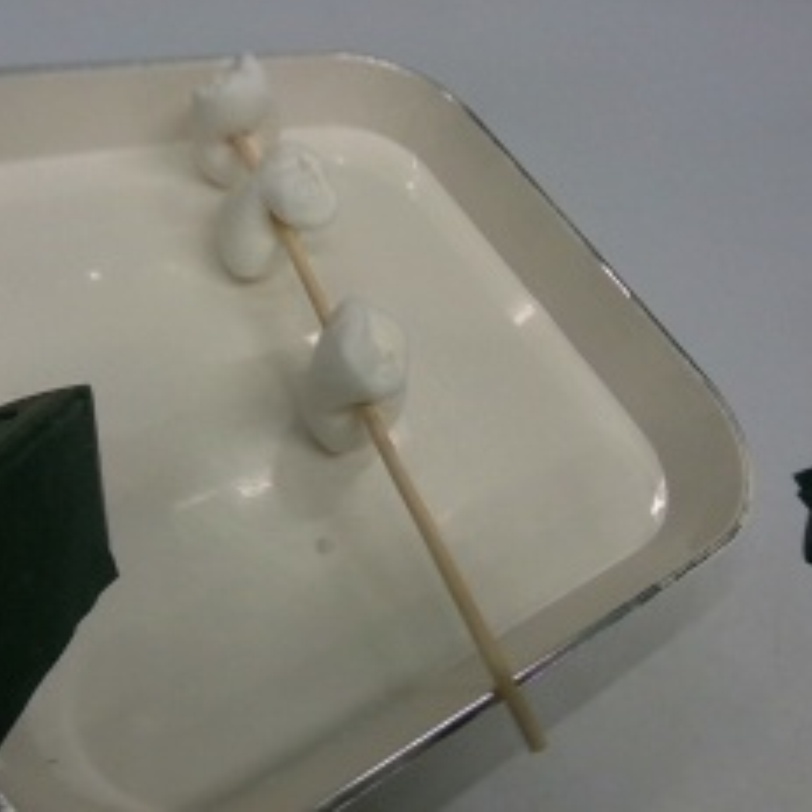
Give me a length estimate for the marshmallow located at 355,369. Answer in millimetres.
27 mm

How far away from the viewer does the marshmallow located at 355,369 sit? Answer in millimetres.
131 mm

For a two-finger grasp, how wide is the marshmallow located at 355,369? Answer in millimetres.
17 mm

